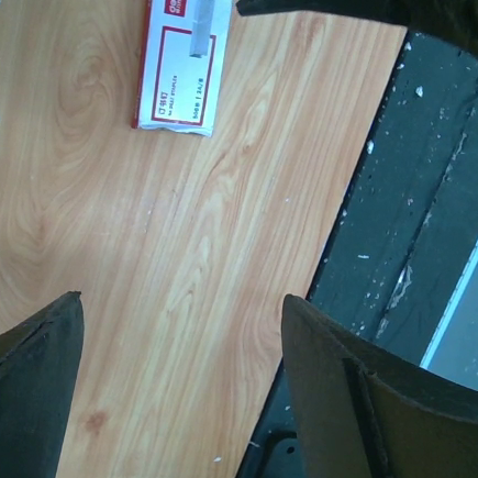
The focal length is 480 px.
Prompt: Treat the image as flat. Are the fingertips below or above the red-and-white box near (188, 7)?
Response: Below

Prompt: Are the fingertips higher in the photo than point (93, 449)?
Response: Yes

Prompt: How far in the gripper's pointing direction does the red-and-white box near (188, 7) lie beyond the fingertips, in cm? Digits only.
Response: 14.2

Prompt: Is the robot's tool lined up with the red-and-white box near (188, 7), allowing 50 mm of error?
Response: Yes

